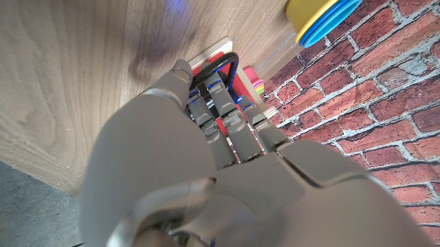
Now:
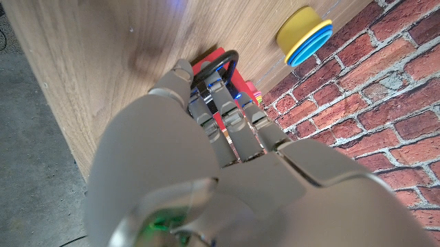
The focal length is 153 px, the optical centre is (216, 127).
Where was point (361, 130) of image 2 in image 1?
[373, 121]
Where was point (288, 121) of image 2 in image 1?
[291, 111]
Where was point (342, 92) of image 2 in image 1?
[353, 78]
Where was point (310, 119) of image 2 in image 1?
[315, 108]
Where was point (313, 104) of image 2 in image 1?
[320, 92]
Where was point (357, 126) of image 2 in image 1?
[368, 117]
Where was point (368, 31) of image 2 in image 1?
[390, 4]
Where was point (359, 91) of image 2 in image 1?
[373, 77]
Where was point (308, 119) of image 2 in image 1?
[313, 108]
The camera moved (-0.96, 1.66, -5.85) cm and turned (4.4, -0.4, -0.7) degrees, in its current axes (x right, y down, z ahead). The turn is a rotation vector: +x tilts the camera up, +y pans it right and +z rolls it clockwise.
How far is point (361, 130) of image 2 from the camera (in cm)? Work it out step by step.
Same point in image 1: (373, 121)
Lens distortion: small
Without the rotation = (373, 121) rotated by (-4.4, 0.4, 0.7) degrees = (375, 135)
Shift in x = 375 - 361 = 14 px
Pixels from centre = 375 - 216 = 159 px
Depth = (focal length * move right - pixels from centre * move ahead) / shift = (153 * (-0.96) - 159 * (-5.85)) / 14 = (-146.88 - (-930.15)) / 14 = 783.27 / 14 = 55.9 cm
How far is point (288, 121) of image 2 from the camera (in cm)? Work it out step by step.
Same point in image 1: (291, 111)
Lens distortion: small
Without the rotation = (291, 111) rotated by (-4.4, 0.4, 0.7) degrees = (292, 124)
Shift in x = 292 - 288 = 4 px, too small to triangulate
Estimated depth ~ 74.3 cm
